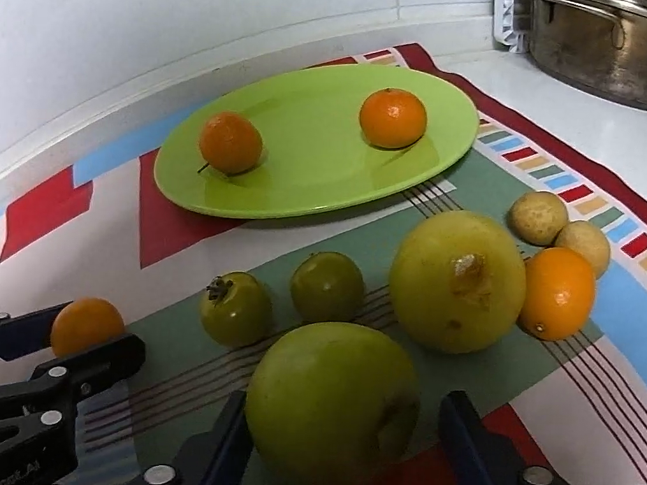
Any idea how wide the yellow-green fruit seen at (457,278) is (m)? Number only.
0.045
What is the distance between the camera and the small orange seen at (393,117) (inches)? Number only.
8.3
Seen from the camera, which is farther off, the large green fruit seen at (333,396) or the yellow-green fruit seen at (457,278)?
yellow-green fruit
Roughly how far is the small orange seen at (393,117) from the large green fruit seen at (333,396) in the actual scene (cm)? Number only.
17.7
